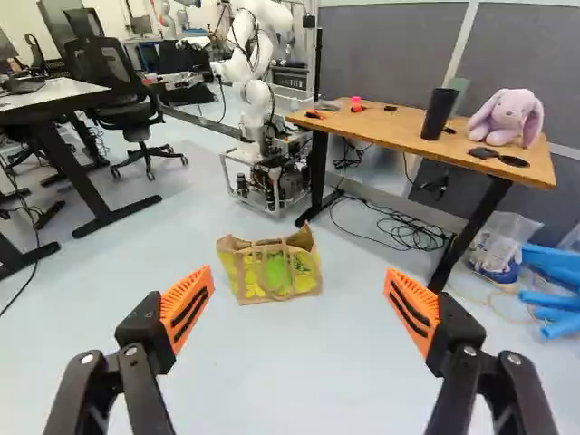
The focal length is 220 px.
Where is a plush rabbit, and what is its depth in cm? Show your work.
Location: (508, 117)
Endpoints: (504, 145), (507, 88)
Apparent size = √((507 − 504)² + (145 − 88)²) = 57 px
Real size ≈ 20.6 cm
Depth = focal length × real size ÷ apparent size = 220 × 20.6 ÷ 57 = 79.5 cm
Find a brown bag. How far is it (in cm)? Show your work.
Location: (272, 276)
Endpoints: (226, 271), (319, 259)
Apparent size = √((319 − 226)² + (271 − 259)²) = 94 px
Real size ≈ 46.8 cm
Depth = focal length × real size ÷ apparent size = 220 × 46.8 ÷ 94 = 109.5 cm
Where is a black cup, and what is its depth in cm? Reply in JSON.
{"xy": [439, 115], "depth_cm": 84.3}
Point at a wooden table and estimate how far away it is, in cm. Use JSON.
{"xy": [398, 134], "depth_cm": 94.5}
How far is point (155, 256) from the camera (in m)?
1.34
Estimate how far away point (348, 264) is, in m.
1.30
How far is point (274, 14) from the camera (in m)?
1.08
